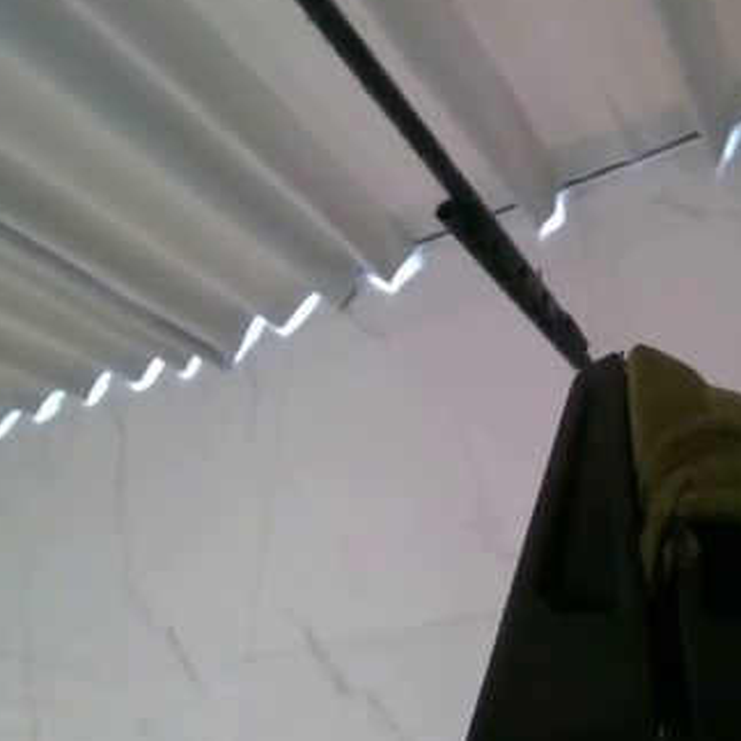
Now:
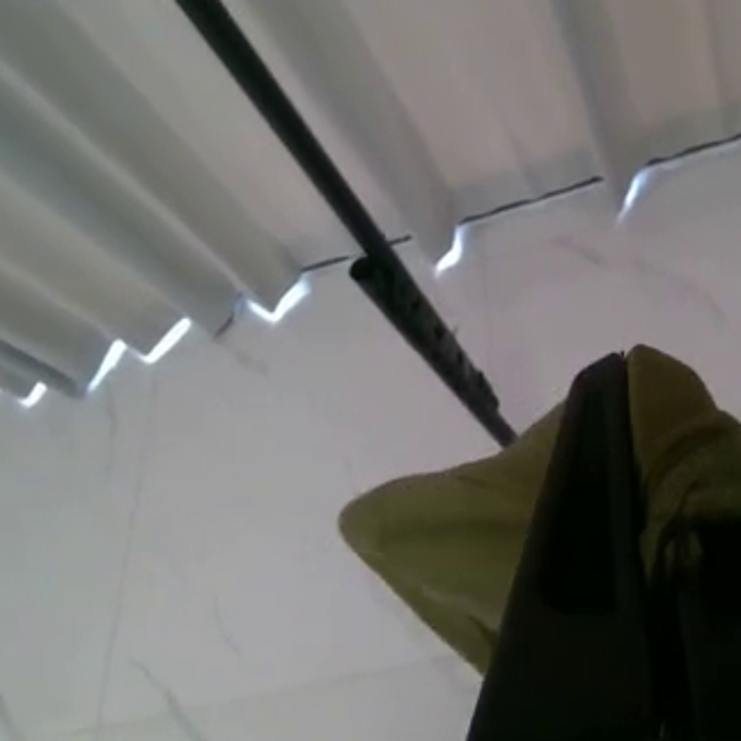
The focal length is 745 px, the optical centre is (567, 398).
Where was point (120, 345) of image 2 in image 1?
[260, 320]
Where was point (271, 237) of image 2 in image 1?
[385, 211]
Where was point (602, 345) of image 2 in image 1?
[701, 299]
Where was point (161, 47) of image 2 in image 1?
[282, 39]
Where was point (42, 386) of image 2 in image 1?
[197, 360]
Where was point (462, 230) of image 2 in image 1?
[563, 195]
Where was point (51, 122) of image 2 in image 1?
[194, 118]
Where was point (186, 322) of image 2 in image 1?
[316, 296]
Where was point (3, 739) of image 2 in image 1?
[175, 665]
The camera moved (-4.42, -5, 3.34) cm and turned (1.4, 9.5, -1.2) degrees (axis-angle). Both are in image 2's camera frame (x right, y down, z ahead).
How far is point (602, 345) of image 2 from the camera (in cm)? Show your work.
Match in image 1: (701, 299)
Lens distortion: small
Corrected for the turn = (701, 299) rotated by (-1.4, -9.5, 1.2) degrees = (578, 320)
Parallax in y = 320 - 345 = -25 px
Pixels from centre = 320 - 398 = -78 px
Depth = (focal length * move down - pixels from centre * move ahead) / parallax = (745 * (-5) - (-78) * 3.34) / (-25) = (-3725 - (-260.52)) / (-25) = -3464.48 / (-25) = 138.6 cm
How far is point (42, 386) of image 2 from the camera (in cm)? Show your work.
Match in image 1: (197, 360)
Lens distortion: too large to triangulate
Estimated depth ~ 173.2 cm
